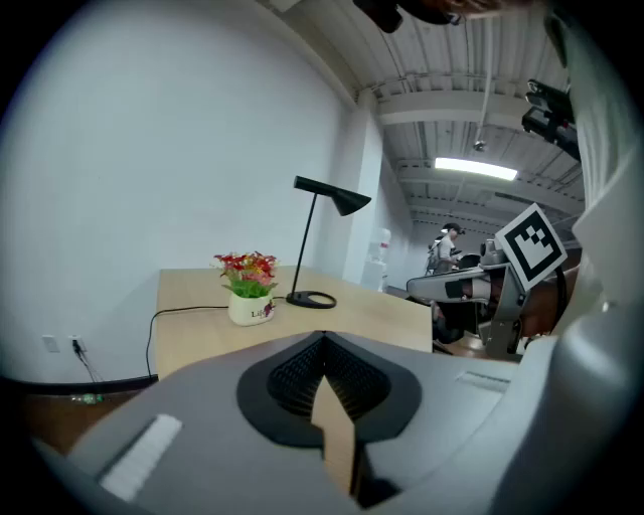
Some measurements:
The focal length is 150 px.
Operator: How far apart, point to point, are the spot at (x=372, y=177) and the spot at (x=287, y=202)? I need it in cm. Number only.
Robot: 109.8
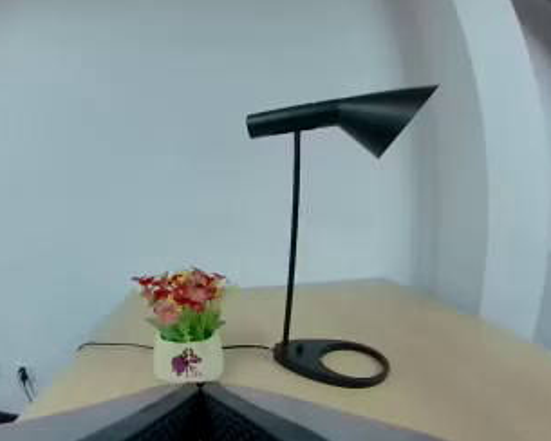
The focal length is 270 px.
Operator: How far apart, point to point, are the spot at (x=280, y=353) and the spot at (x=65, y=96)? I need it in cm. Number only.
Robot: 107.9
